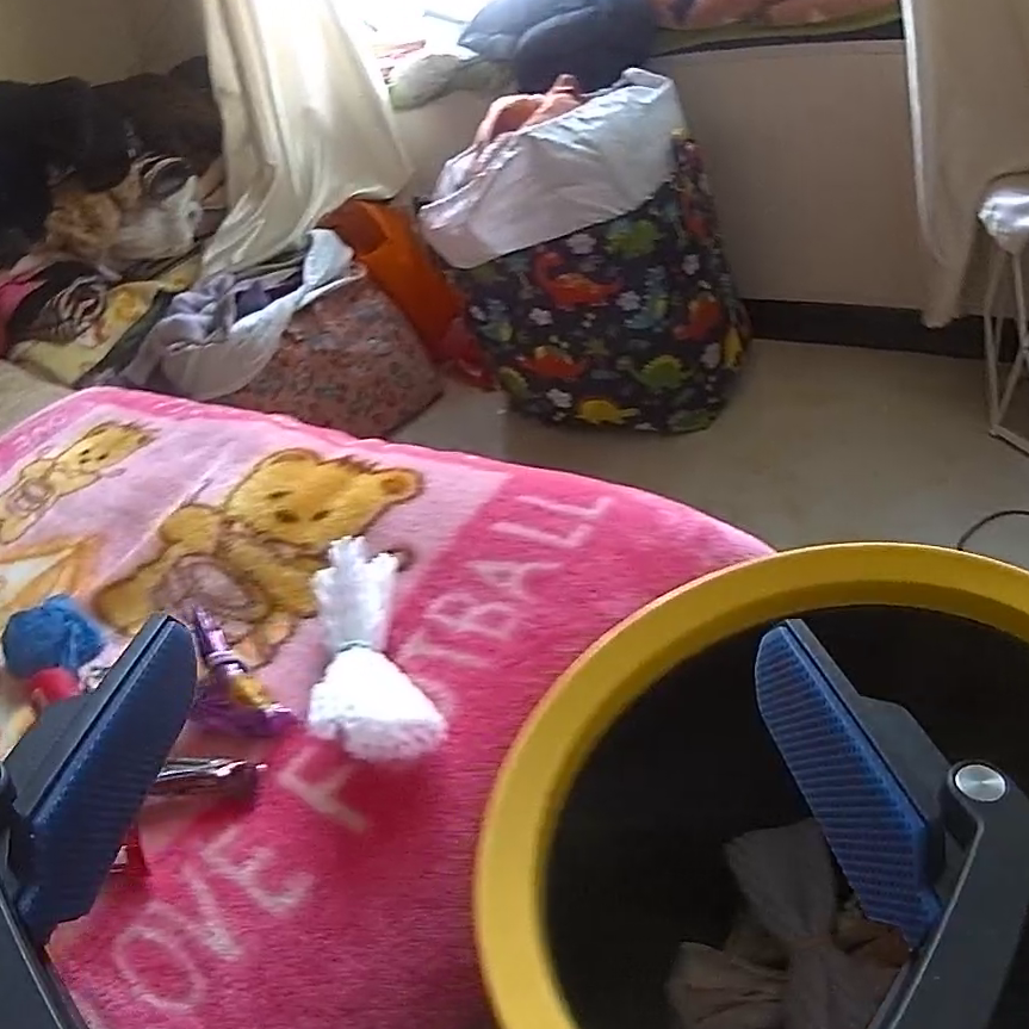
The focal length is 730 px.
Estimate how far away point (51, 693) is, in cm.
33.3
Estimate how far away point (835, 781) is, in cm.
8.4
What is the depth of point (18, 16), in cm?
191.3
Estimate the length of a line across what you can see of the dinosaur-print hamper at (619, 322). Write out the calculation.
True size ≈ 49.8 cm
Edges: (503, 392), (725, 261)
Size in the image = √((725 − 503)² + (392 − 261)²) = 258 px
